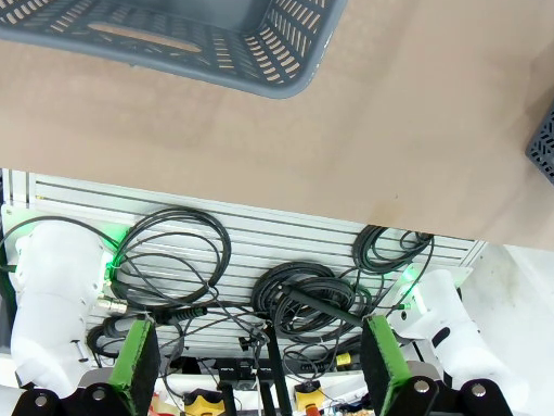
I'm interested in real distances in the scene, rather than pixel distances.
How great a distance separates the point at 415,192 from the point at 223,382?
637 mm

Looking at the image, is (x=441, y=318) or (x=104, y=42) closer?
(x=104, y=42)

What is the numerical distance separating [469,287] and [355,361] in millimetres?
1255

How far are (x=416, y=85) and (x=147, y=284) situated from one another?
0.56 meters

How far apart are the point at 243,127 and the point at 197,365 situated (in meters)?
0.72

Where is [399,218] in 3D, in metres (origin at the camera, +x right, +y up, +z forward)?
(0.177, -0.016, 0.547)

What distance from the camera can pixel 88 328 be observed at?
0.77 m

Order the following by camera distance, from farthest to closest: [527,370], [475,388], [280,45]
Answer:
1. [527,370]
2. [280,45]
3. [475,388]

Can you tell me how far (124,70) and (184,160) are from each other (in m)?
0.12

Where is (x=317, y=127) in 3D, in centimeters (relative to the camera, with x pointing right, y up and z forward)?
(4.5, 8.8, 42.4)

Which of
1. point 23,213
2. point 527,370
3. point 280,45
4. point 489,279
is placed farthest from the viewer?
point 489,279

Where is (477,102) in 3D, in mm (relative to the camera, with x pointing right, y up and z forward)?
(260, 133, 448)

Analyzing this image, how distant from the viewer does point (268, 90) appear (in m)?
0.25

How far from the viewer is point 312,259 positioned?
780mm

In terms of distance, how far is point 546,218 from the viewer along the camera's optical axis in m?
0.66

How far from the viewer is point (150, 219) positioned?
611 millimetres

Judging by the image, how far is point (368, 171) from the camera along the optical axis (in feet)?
1.57

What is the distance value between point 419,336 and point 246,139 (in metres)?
0.69

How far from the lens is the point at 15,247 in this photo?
567 mm

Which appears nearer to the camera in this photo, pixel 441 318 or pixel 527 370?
pixel 441 318

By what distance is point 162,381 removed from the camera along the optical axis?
0.86 metres

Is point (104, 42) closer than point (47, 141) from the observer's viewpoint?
Yes

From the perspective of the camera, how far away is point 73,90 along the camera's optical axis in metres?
0.33
